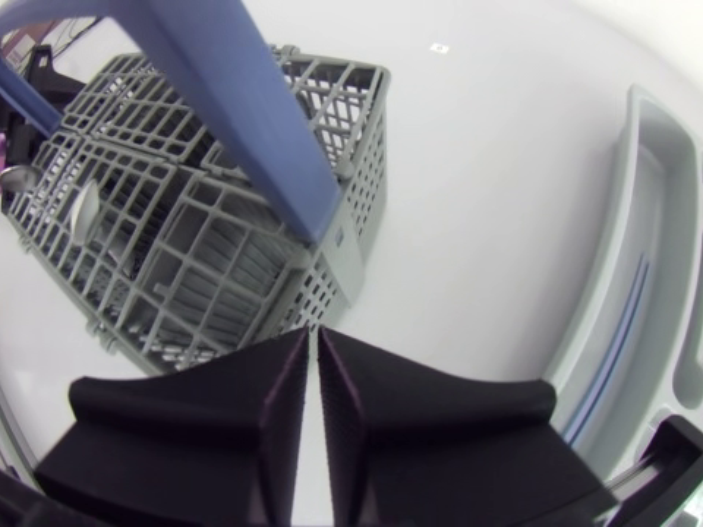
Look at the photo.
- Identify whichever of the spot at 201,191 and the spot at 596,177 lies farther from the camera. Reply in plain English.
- Given the spot at 201,191 and the spot at 596,177, the farther one from the lens is the spot at 596,177.
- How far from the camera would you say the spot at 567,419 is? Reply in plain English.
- The distance from the camera to the spot at 567,419 is 6.7 inches.
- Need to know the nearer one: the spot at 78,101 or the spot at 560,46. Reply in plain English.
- Out of the spot at 78,101 and the spot at 560,46, closest to the camera is the spot at 78,101.
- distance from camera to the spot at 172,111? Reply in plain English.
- The camera sees the spot at 172,111 at a depth of 5.3 inches.
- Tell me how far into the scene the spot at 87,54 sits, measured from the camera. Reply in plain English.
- Relative to the camera, the spot at 87,54 sits at a depth of 16.7 inches.
